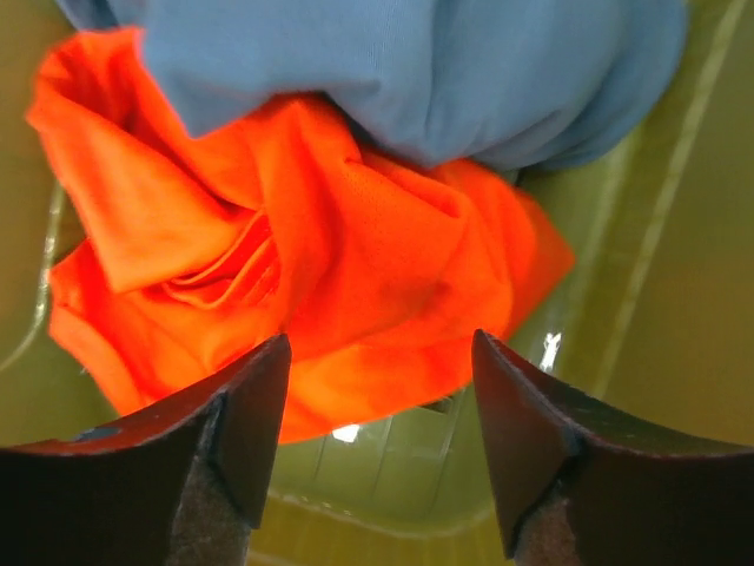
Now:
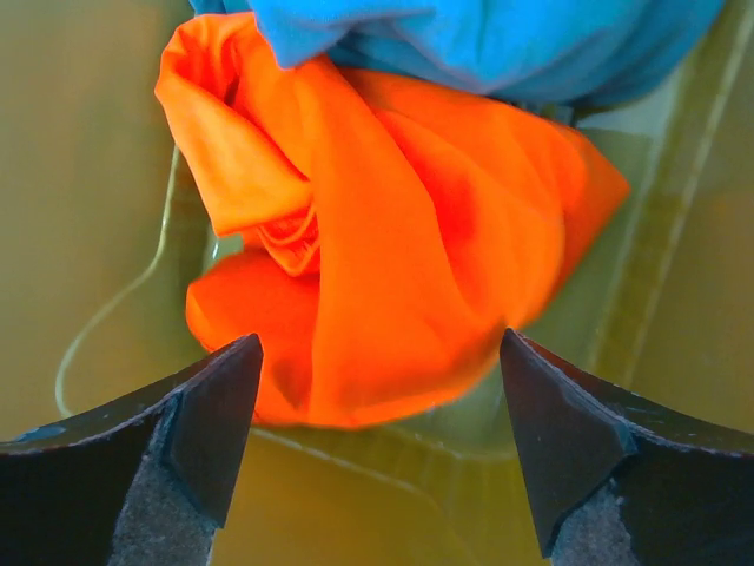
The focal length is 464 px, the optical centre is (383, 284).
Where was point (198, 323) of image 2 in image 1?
hidden
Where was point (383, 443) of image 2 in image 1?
[314, 529]
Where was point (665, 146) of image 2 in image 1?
[610, 216]
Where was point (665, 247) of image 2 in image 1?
[612, 328]
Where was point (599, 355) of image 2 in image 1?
hidden
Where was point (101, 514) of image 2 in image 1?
on the gripper
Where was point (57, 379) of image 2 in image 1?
out of view
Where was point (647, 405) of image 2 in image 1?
on the gripper
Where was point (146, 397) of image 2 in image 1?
on the gripper
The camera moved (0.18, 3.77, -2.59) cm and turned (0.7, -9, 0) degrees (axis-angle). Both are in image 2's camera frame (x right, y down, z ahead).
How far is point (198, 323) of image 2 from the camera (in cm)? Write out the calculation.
Same point in image 1: hidden, so can't triangulate
Estimated depth ≈ 22.9 cm
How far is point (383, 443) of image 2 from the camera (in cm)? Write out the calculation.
Same point in image 1: (314, 529)
Lens distortion: small
Without the rotation = (314, 529) rotated by (-0.7, 9, 0) degrees = (387, 534)
Parallax in y = 534 - 443 = 91 px
Pixels from centre = 534 - 284 = 250 px
Depth = (focal length · move down - pixels from centre · move ahead) / parallax = (464 · 3.77 - 250 · (-2.59)) / 91 = (1749.28 - (-647.5)) / 91 = 2396.78 / 91 = 26.3 cm
